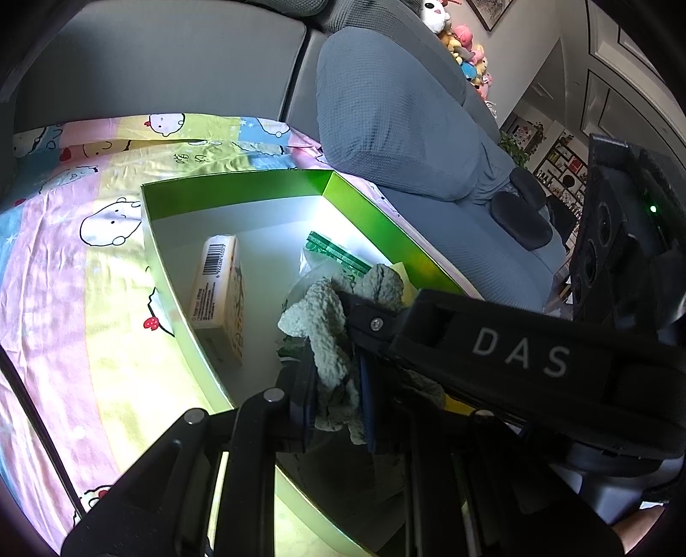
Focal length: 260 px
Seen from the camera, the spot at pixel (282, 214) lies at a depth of 10.6 inches.
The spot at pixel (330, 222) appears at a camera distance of 11.5 inches.
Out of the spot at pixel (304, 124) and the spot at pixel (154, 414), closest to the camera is the spot at pixel (154, 414).
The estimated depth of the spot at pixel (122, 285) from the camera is 6.1 inches.
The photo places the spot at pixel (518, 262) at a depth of 31.5 inches.
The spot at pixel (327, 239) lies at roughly 8.2 inches from the camera.
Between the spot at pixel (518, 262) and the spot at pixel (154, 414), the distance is 40.3 inches.
